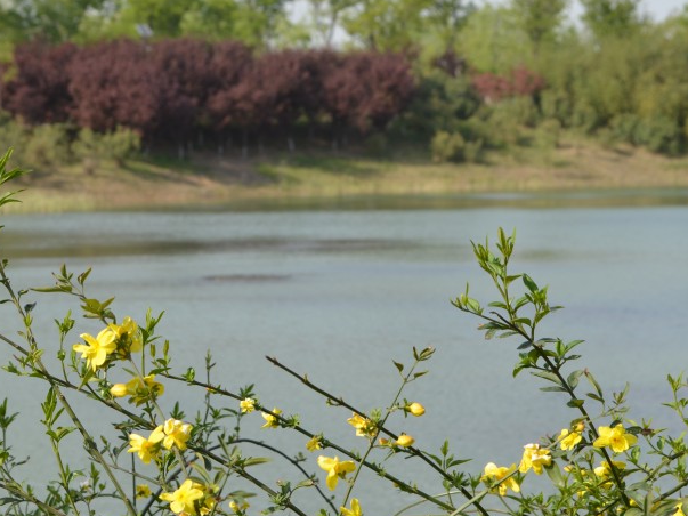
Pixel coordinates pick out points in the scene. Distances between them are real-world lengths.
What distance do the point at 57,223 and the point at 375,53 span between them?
18553 mm

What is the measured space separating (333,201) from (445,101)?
11881 millimetres

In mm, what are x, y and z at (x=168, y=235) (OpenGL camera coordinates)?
(-2729, 346, -20040)

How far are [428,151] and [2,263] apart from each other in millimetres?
35734

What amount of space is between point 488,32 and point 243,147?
30879 mm

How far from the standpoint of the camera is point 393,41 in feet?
161

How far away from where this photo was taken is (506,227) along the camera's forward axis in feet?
66.0

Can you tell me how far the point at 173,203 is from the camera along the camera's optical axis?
3023cm

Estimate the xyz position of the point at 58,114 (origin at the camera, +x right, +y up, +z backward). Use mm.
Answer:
(-7380, 3706, -33298)

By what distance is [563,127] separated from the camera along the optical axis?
41.8 metres

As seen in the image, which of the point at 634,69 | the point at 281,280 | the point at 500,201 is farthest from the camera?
the point at 634,69

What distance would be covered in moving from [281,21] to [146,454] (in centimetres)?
6776

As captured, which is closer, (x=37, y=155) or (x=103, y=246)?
(x=103, y=246)

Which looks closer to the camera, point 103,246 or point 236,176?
point 103,246

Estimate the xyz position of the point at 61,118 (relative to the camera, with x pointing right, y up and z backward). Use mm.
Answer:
(-7294, 3604, -33176)

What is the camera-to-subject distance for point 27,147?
30826 mm

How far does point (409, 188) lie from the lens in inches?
1344

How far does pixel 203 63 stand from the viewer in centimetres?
3496

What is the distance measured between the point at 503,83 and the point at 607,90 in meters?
3.51

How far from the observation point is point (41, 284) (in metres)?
12.8

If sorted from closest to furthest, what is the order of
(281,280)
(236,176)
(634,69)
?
(281,280) < (236,176) < (634,69)

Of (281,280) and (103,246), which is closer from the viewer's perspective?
(281,280)

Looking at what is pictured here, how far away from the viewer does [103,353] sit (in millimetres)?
2028
